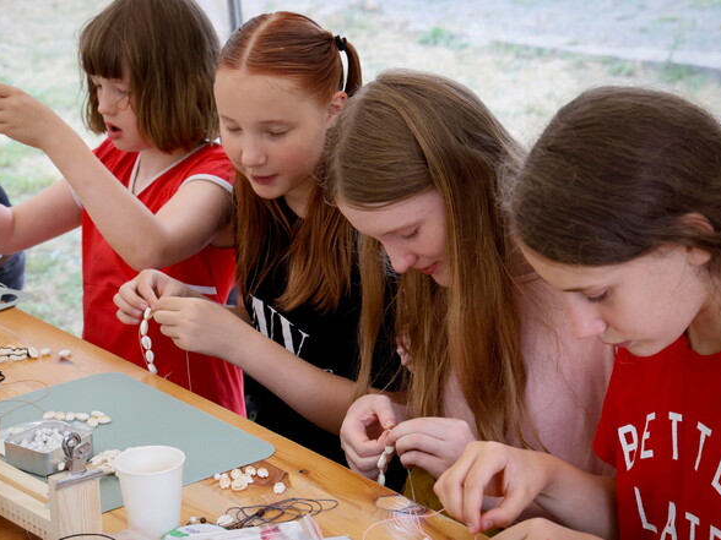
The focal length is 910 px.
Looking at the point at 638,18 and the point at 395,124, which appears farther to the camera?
the point at 638,18

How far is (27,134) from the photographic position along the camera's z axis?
172cm

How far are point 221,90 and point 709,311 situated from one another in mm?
913

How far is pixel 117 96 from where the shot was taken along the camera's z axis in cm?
192

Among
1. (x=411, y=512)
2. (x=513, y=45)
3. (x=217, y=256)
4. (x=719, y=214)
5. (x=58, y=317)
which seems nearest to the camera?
(x=719, y=214)

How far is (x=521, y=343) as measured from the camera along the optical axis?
4.59ft

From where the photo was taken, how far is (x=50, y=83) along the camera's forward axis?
4621 mm

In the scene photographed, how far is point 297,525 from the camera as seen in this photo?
107 centimetres

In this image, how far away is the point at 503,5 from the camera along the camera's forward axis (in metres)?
2.58

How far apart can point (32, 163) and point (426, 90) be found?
12.6 feet

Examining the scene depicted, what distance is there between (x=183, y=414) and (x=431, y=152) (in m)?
0.54

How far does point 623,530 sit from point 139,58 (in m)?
1.30

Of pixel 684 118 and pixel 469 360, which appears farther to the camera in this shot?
pixel 469 360

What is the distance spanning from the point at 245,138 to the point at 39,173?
3426 millimetres

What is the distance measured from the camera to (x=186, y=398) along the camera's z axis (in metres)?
1.45

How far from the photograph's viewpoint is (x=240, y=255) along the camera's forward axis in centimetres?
182

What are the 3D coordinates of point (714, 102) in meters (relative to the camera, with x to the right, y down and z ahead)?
(0.38, -0.18, 1.01)

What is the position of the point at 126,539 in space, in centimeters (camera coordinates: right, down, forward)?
(-26, 30, 102)

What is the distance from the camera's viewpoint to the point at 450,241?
4.27ft

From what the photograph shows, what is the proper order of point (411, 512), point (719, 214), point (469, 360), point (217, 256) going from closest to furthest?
point (719, 214)
point (411, 512)
point (469, 360)
point (217, 256)

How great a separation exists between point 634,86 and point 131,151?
4.37ft

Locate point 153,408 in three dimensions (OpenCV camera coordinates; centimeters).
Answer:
(-32, 21, 140)

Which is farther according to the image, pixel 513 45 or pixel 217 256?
pixel 513 45
